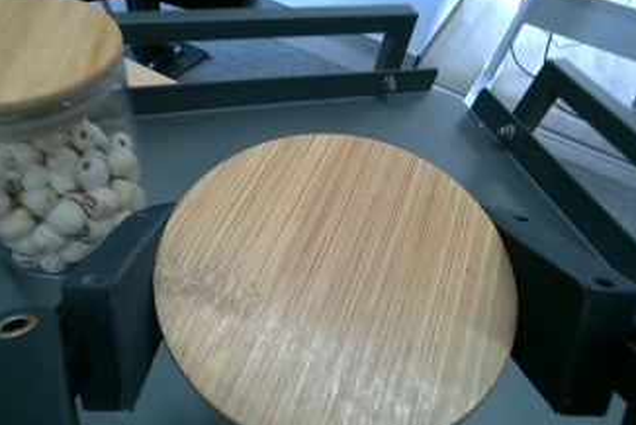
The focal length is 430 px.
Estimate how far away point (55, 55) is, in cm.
12.3
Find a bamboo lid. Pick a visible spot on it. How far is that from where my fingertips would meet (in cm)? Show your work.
Where the fingertips would meet: at (318, 230), depth ≈ 11.2 cm
Bamboo lid: at (335, 286), depth ≈ 6.6 cm
Forward = object depth − fingertip depth = 6.6 − 11.2 = -4.6 cm
Right of the fingertips ≈ -0.1 cm
Down from the fingertips ≈ 0.6 cm
Total distance = √(forward² + right² + down²) = √((-4.6)² + (-0.1)² + 0.6²) = 4.6 cm
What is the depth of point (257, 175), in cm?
7.9
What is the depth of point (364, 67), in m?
1.606
